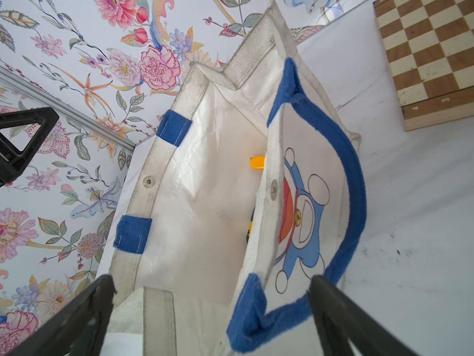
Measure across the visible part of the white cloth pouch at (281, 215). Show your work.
Real span ≈ 26.3 cm
Opposite edges: (149, 152), (354, 250)
Span in the image = √((354 - 149)² + (250 - 152)²) = 227 px
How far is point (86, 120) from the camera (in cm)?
87.0
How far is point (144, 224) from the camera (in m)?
0.245
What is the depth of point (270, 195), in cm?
14.6
